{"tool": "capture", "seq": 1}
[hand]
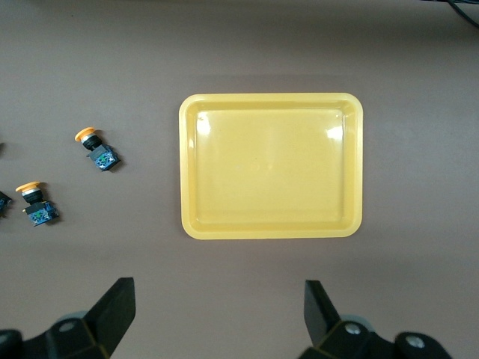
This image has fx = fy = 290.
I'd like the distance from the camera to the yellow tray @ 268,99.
Approximately 52.5 centimeters.
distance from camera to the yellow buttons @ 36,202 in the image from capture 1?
It's roughly 53.4 centimeters from the lens.
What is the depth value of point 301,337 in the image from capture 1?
It's about 57.2 centimeters away.
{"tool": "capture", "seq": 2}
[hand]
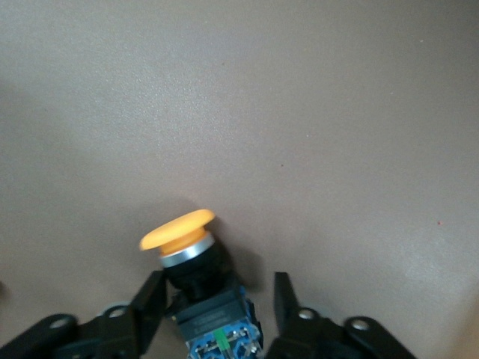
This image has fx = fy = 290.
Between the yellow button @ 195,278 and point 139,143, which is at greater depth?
Looks like point 139,143.
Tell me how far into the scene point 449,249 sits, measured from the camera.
About 17.3 centimeters.
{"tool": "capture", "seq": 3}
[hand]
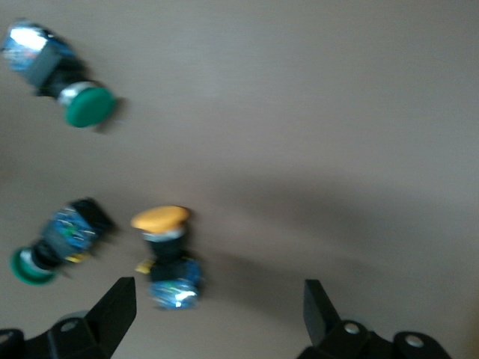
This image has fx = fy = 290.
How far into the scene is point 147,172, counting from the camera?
Depth: 24.0 centimeters.
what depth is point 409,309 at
23.4 centimeters.
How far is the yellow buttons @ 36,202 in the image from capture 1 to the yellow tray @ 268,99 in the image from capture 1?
47.1 centimeters or so.
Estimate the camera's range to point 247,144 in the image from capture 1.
Roughly 55.1 centimeters.
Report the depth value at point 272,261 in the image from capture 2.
Roughly 17.0 centimeters from the viewpoint.
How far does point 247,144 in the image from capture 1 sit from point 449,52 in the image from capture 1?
The distance is about 42.1 centimeters.
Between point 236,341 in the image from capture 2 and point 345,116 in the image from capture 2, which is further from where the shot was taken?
Probably point 345,116 in the image from capture 2.
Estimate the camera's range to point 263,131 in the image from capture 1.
The depth is 55.0 centimeters.
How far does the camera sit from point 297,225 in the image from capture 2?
Somewhere near 17.1 centimeters.
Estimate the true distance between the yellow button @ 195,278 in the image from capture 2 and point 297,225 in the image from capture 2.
The distance is about 6.6 centimeters.
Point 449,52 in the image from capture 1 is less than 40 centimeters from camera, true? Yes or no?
no
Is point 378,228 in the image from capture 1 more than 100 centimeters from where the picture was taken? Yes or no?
no
